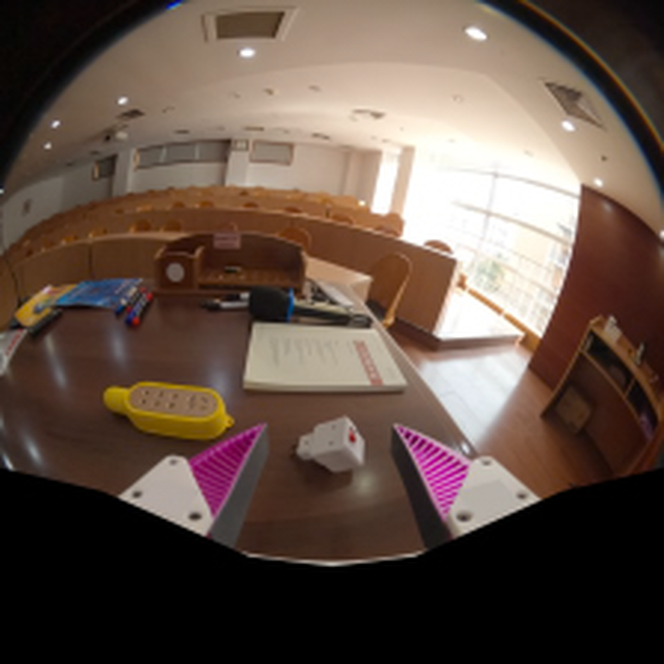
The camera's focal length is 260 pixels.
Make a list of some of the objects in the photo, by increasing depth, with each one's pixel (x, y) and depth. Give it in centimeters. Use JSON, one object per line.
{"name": "white book", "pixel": [283, 357], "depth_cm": 42.2}
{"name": "black microphone", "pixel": [265, 303], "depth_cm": 51.0}
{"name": "wooden desk organizer", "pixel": [194, 262], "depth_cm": 55.4}
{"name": "wooden chair", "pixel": [389, 274], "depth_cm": 207.8}
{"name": "wooden chair", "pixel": [137, 226], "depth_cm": 252.4}
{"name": "wooden chair", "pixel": [294, 232], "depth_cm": 255.1}

